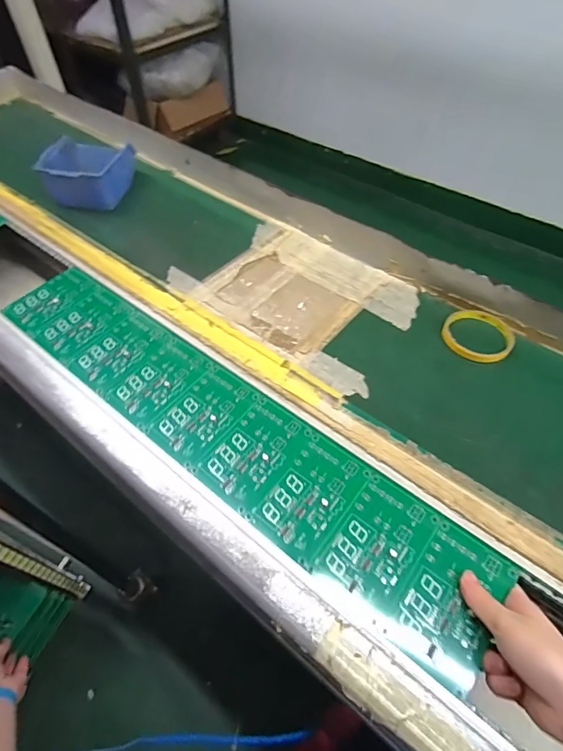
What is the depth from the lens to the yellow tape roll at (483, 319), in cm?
55.3
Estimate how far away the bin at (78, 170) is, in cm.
75.1
